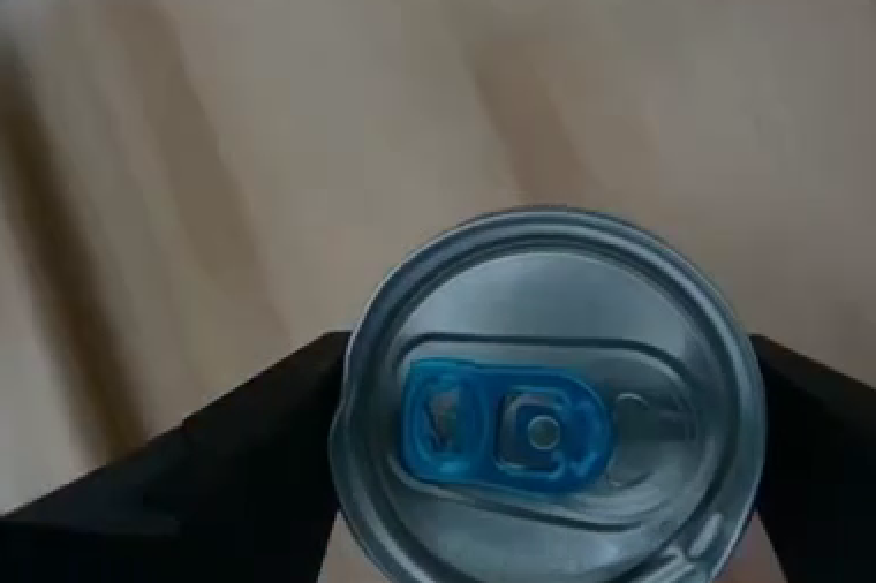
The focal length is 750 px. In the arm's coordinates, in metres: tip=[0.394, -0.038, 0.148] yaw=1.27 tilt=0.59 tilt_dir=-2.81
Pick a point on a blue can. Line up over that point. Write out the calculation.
Blue can: at (545, 425)
Spot straight below the gripper: (548, 372)
Gap right in the picture ≈ 0.007 m
Gap up in the picture ≈ -0.004 m
Picture right, in the arm's axes = (cos(yaw), sin(yaw)) = (cos(1.27), sin(1.27)) = (0.296, 0.955)
Picture up, in the arm's axes = (-sin(yaw), cos(yaw)) = (-0.955, 0.296)
Move = gap right * picture right + gap up * picture up = 0.007 * (0.296, 0.955) + (-0.004) * (-0.955, 0.296) = (0.006, 0.006) m
Target = tip + move = (0.394, -0.038) + (0.006, 0.006) = (0.400, -0.032) m
Distance to move = sqrt(0.006^2 + 0.006^2) = 0.008 m
Lined up before moving (within 0.02 m)? 0.008 < 0.02, so yes
